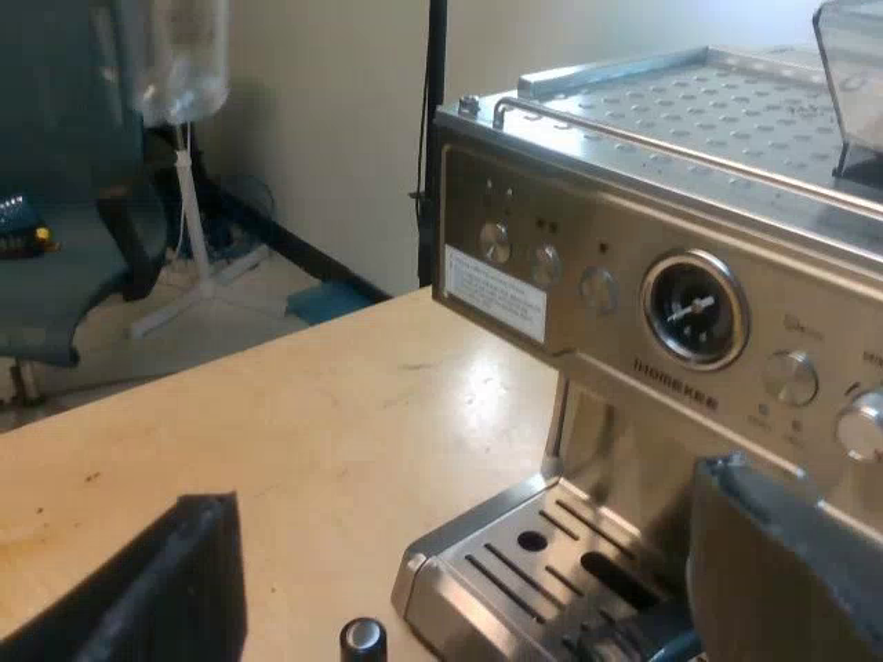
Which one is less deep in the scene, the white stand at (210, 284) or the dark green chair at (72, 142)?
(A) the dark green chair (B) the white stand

(A) the dark green chair

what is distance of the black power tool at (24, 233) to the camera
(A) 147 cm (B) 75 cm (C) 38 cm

(A) 147 cm

